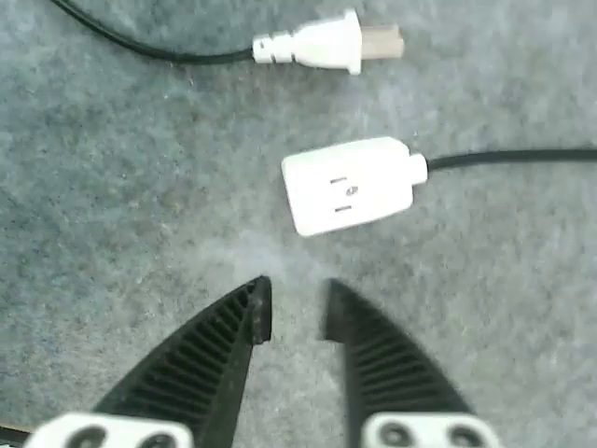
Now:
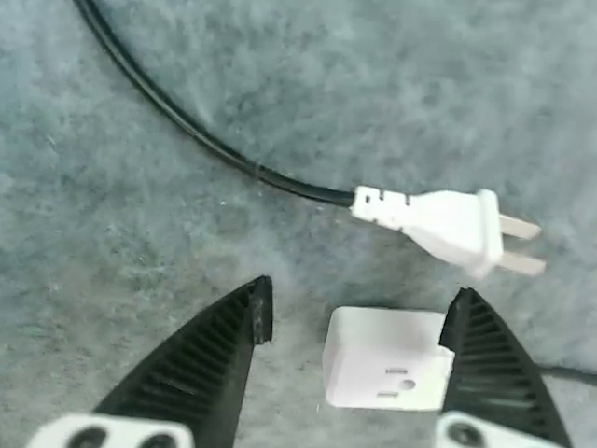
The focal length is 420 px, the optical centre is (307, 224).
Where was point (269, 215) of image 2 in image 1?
[204, 97]
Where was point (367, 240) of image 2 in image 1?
[285, 93]
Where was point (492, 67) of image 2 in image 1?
out of view
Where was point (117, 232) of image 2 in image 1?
[99, 156]
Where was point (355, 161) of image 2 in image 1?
[249, 27]
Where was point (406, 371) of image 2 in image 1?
[346, 178]
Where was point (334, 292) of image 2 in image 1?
[278, 151]
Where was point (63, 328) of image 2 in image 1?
[82, 265]
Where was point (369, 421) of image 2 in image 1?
[355, 272]
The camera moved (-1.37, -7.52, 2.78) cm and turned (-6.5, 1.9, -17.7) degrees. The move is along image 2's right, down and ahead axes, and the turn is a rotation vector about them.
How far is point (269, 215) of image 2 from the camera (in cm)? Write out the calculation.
Match in image 1: (204, 97)
Lens distortion: small
With the camera's turn undone = (204, 97) rotated by (6.5, -1.9, 17.7) degrees = (238, 13)
Parallax in y = 13 - 215 = -202 px
Pixels from centre = 13 - 224 = -211 px
Depth = (focal length * move down - pixels from centre * move ahead) / parallax = (420 * (-7.52) - (-211) * 2.78) / (-202) = (-3158.4 - (-586.58)) / (-202) = -2571.82 / (-202) = 12.7 cm
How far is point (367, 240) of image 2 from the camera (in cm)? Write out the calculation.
Match in image 1: (285, 93)
Lens distortion: small
With the camera's turn undone = (285, 93) rotated by (6.5, -1.9, 17.7) degrees = (320, 36)
Parallax in y = 36 - 240 = -204 px
Pixels from centre = 36 - 224 = -188 px
Depth = (focal length * move down - pixels from centre * move ahead) / parallax = (420 * (-7.52) - (-188) * 2.78) / (-204) = (-3158.4 - (-522.64)) / (-204) = -2635.76 / (-204) = 12.9 cm
